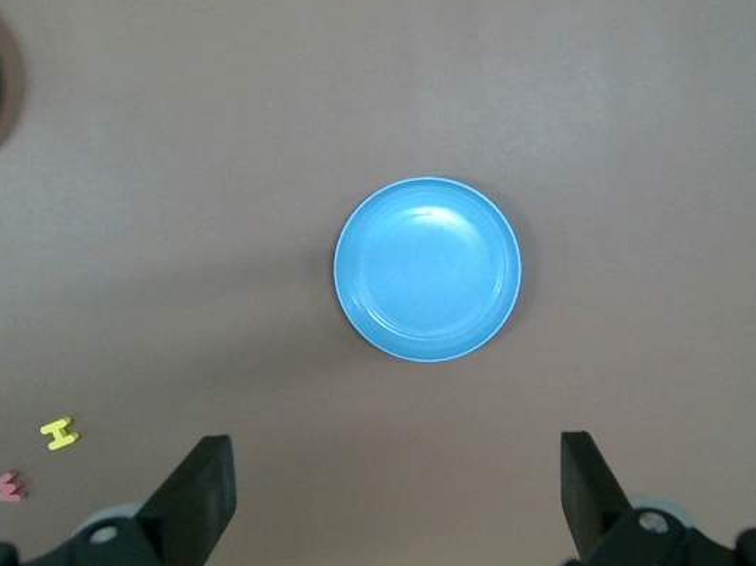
How far is the blue plate at (429, 272) from the end of the gripper fingers? Reply in plain English.
From the end effector fingertips to the blue plate at (429, 272) it is 44.6 centimeters.
